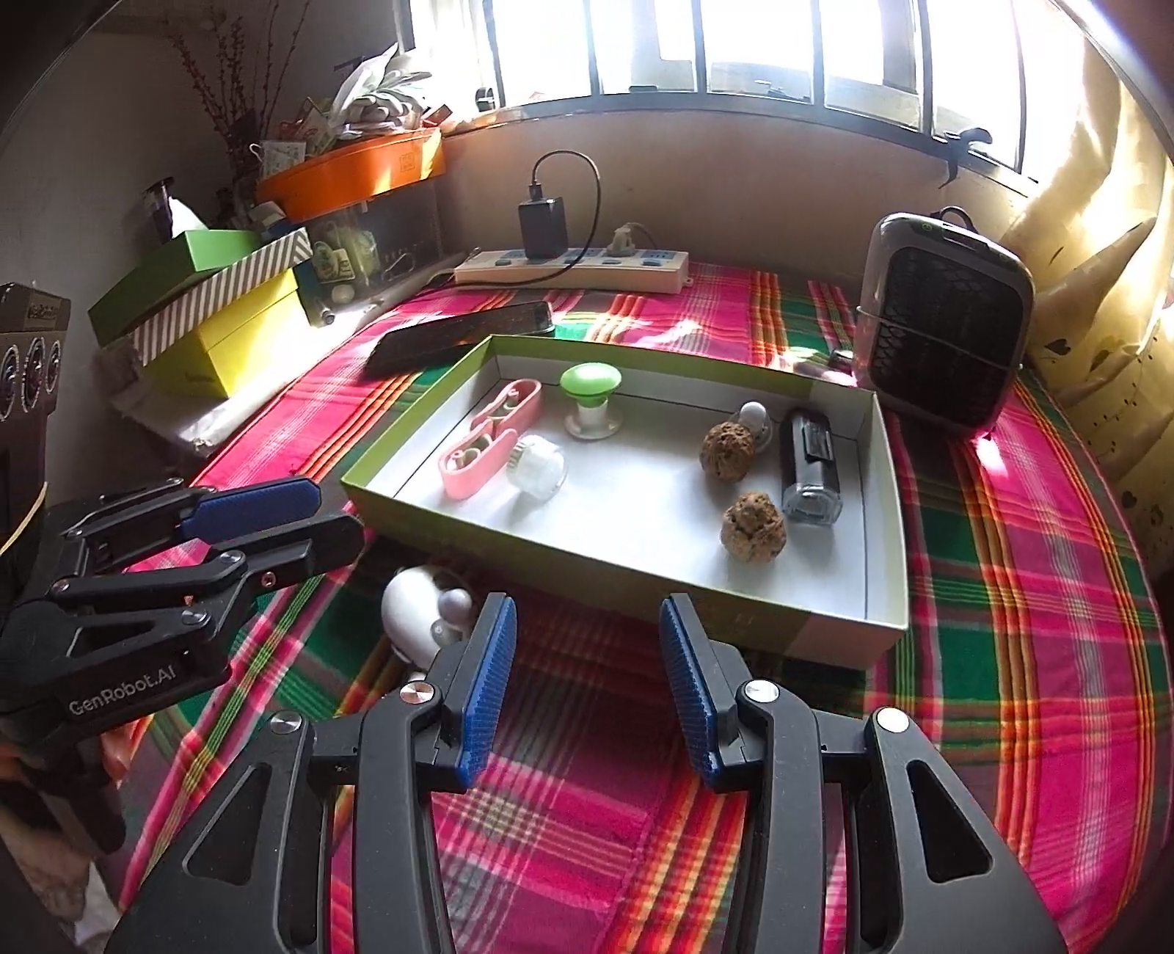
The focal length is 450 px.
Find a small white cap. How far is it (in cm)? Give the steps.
Position in the image: (535, 466)
Opposite edges: (523, 494), (549, 442)
Span in the image = sqrt((549 - 523)^2 + (494 - 442)^2) = 58 px
Actual span: about 2.8 cm
Distance from the camera = focal length * actual span / span in the image = 450 * 2.8 / 58 = 21.7 cm
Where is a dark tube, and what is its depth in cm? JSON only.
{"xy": [811, 466], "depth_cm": 19.1}
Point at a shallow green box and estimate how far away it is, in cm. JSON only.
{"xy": [587, 579], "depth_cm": 16.2}
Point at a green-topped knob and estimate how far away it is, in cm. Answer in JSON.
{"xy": [591, 400], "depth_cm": 24.0}
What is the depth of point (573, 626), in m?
0.174
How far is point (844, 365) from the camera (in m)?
0.291
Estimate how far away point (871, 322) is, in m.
0.226
